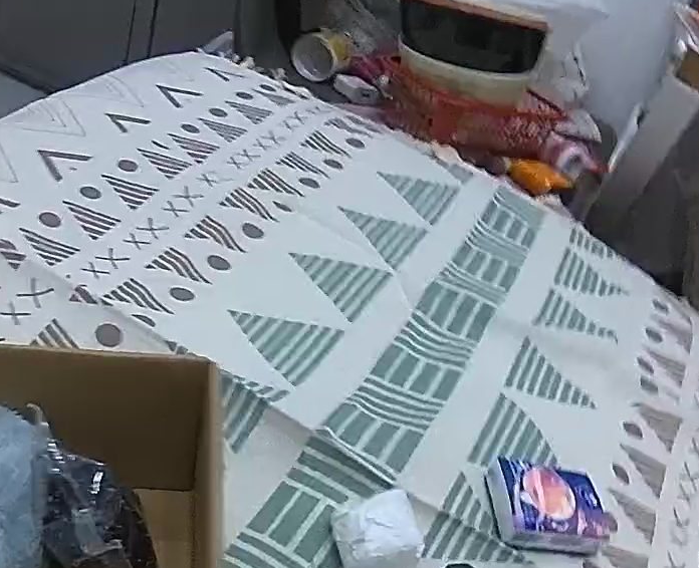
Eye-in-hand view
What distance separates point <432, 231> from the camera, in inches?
About 25.2 inches from the camera.
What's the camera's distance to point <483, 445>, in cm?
Somewhere near 44.6 centimetres.
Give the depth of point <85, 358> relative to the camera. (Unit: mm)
About 316 millimetres from the camera.
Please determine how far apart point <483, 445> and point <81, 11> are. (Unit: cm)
Close to 137.1 centimetres.
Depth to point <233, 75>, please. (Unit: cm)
Somewhere near 76.4 centimetres.
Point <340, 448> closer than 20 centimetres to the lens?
No
